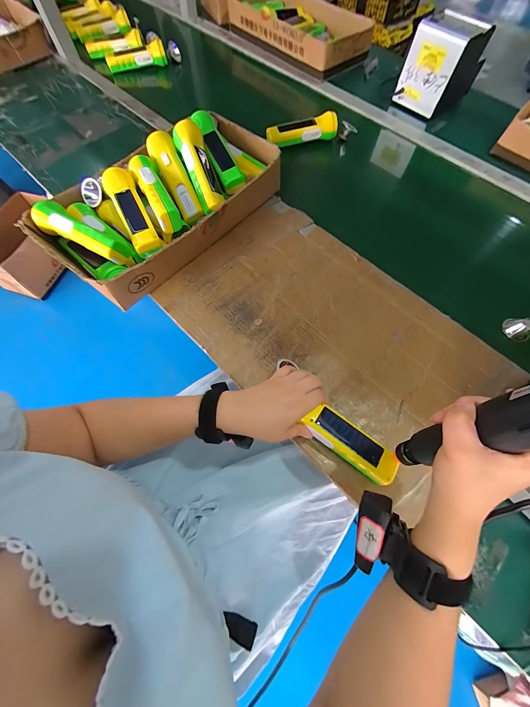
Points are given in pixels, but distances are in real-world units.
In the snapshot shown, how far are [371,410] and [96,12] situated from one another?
135.4cm

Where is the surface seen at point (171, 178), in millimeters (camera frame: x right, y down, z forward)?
(-169, -315, 484)

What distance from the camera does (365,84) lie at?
2.679 ft

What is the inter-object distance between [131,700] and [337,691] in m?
0.19

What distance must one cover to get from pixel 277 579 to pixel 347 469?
0.585 feet

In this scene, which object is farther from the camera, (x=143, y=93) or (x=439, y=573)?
(x=143, y=93)

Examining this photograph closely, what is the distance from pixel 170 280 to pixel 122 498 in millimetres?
369

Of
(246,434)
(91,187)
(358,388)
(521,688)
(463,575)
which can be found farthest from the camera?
(521,688)

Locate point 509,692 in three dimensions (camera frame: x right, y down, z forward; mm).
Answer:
(648, 897, 712)

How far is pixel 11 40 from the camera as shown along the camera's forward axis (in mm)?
704

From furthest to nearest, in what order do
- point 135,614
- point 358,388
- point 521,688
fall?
point 521,688 > point 358,388 > point 135,614

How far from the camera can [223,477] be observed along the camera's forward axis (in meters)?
0.40

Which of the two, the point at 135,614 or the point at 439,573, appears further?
the point at 439,573

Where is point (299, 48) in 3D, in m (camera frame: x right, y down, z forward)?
(0.095, -0.838, 0.738)

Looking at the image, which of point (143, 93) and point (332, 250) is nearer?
point (332, 250)

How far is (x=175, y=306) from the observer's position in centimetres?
46.8

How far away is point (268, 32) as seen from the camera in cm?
77.8

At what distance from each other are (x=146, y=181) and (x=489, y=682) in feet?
5.07

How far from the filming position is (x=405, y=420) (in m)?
0.39

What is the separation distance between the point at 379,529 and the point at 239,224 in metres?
0.53

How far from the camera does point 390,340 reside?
1.444ft

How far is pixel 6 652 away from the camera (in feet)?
0.43

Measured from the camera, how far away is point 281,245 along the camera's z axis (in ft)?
1.70
